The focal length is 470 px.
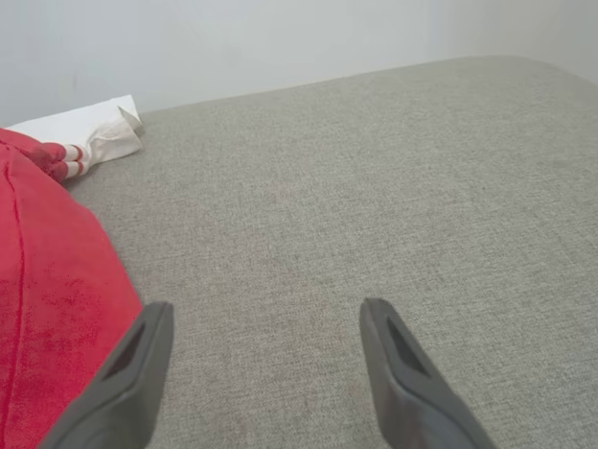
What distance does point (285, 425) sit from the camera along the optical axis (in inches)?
6.09

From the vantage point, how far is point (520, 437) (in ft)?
0.481

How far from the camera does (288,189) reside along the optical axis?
10.61 inches

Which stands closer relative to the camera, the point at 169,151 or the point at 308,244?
the point at 308,244

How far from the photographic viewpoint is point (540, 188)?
0.256m

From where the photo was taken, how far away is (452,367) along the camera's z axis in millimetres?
169

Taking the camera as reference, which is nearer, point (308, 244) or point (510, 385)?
point (510, 385)

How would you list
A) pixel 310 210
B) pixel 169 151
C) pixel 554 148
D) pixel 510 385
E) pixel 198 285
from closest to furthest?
pixel 510 385
pixel 198 285
pixel 310 210
pixel 554 148
pixel 169 151

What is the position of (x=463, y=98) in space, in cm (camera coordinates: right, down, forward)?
(12.2, -9.3, 37.2)

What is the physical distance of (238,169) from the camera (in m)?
0.296

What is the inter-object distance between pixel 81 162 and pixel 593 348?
298 mm

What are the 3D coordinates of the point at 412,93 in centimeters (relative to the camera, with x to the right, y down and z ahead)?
(8.7, -10.0, 38.6)

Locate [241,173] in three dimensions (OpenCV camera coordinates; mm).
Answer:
(-35, -31, 292)

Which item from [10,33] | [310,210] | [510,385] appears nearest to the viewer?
[510,385]

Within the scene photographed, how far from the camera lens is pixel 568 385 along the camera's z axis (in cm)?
16.0

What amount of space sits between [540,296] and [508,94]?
22.8 cm

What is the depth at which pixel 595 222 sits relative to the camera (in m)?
0.232

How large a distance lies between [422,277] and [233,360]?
9.0cm

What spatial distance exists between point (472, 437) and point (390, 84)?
369 mm

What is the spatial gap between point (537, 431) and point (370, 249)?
104 millimetres

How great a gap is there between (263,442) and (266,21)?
521mm

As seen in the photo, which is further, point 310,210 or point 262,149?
point 262,149

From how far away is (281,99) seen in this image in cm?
39.8
